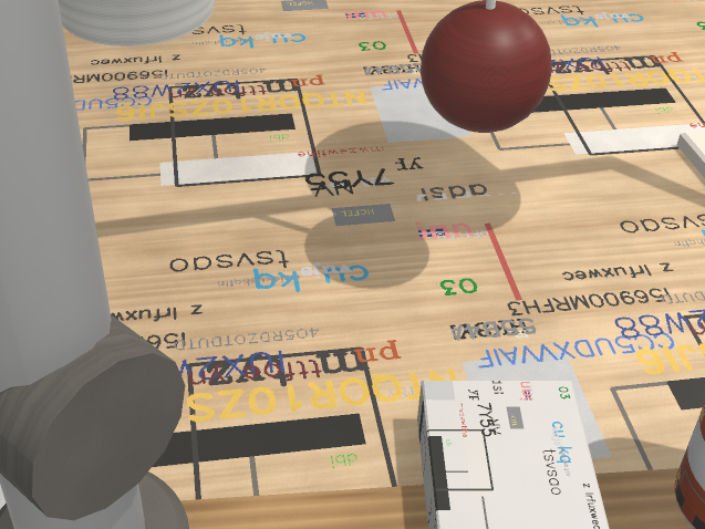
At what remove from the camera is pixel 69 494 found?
29.5cm

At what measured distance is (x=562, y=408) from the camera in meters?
0.430

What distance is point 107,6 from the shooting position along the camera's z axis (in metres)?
0.342

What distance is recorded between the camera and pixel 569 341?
19.70 inches

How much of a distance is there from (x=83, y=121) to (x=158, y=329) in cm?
18.9

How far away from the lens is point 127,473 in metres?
0.313

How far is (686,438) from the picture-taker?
458 millimetres

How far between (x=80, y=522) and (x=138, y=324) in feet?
0.594

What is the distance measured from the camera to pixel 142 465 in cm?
31.7

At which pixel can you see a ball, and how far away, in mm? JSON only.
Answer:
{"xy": [486, 66], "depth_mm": 425}

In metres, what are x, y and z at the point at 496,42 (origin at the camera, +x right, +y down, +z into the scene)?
(0.058, -0.090, 0.425)

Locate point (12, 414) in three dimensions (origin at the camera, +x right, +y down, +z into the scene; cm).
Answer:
(-9.2, 4.1, 28.1)

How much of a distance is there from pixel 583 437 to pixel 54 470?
221 millimetres

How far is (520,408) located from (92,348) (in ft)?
0.667

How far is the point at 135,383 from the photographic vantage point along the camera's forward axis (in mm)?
295

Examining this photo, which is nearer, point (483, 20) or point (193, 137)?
point (483, 20)
